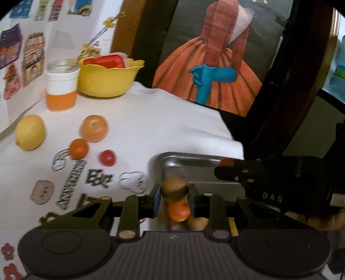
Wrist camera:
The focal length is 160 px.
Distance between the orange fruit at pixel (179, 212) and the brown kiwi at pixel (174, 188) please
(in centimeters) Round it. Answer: About 4 cm.
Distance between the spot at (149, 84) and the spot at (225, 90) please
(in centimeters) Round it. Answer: About 41 cm.
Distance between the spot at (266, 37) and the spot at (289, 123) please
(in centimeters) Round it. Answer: About 49 cm.
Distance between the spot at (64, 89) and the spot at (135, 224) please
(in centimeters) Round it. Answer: About 33 cm.
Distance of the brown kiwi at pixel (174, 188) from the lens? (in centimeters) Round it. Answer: 15 cm, roughly.
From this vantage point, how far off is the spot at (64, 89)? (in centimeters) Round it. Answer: About 26 cm.
